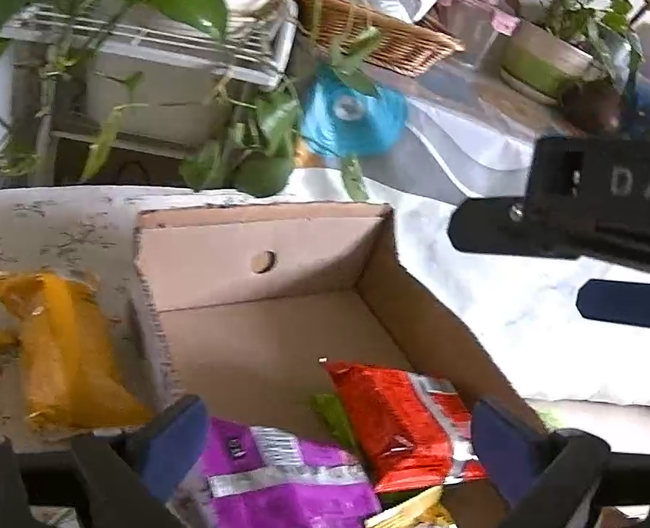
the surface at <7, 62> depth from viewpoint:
0.506 m
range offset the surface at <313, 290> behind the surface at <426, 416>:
0.125 m
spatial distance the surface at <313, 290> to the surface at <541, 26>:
0.594 m
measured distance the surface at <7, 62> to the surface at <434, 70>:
0.519 m
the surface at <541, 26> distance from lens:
0.712 m
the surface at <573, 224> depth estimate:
0.110 m
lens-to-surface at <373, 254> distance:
0.415 m
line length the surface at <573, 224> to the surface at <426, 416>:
0.196 m
